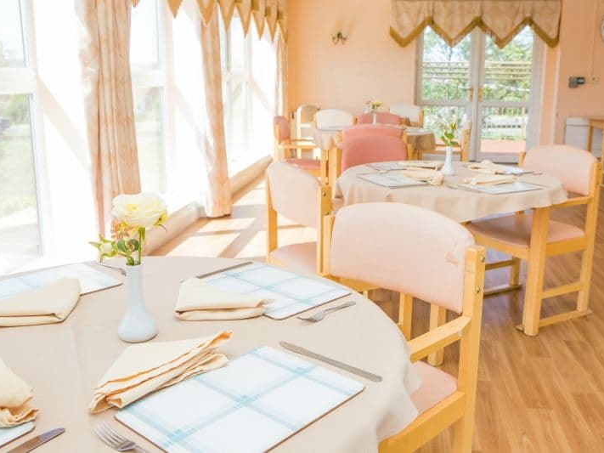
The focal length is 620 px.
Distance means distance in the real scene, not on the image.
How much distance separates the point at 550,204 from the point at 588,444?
1.11 m

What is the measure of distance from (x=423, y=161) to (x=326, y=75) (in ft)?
18.6

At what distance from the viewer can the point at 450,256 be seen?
5.03 feet

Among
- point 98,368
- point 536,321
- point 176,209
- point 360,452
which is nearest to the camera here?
point 360,452

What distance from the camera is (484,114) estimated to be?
905 centimetres

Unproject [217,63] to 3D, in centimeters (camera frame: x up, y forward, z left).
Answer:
(135, 514, 71)

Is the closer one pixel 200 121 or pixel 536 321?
pixel 536 321

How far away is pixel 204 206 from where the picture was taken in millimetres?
5365

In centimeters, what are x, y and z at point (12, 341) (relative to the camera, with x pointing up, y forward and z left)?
(-22, 117, 55)

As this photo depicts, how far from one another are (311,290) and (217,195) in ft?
13.1

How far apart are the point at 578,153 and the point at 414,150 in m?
2.51

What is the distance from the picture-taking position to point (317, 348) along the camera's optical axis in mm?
1145

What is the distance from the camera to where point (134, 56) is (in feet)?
14.8

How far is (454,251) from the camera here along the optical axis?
1521 millimetres

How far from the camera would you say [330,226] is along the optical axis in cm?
182

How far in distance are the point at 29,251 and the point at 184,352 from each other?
2567mm

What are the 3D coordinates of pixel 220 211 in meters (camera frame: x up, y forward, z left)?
(0.13, 5.41, 0.71)

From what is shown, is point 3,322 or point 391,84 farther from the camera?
point 391,84

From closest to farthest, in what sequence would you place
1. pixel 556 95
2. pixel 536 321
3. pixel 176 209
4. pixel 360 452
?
pixel 360 452 → pixel 536 321 → pixel 176 209 → pixel 556 95

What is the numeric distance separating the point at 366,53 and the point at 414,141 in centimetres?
363

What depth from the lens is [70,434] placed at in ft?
2.85

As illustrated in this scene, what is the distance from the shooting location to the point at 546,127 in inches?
344
